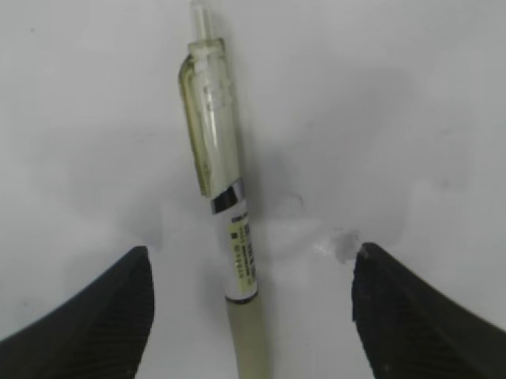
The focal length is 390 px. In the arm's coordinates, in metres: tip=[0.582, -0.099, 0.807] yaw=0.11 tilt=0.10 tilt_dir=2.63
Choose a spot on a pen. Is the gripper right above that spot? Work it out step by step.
Pen: at (223, 214)
Going straight down, the gripper lands at: (251, 243)
Offset right in the picture ≈ -0.009 m
Offset up in the picture ≈ 0.011 m
Picture right, in the arm's axes = (cos(yaw), sin(yaw)) = (cos(0.11), sin(0.11)) = (0.994, 0.110)
Picture up, in the arm's axes = (-sin(yaw), cos(yaw)) = (-0.110, 0.994)
Move = offset right × picture right + offset up × picture up = -0.009 × (0.994, 0.110) + 0.011 × (-0.110, 0.994) = (-0.010, 0.010) m
Goal = tip + move = (0.582, -0.099) + (-0.010, 0.010) = (0.572, -0.089) m
Length of the move = √((-0.010)² + 0.010²) = 0.014 m
Lined up (within 0.02 m)? 0.014 < 0.02, so yes
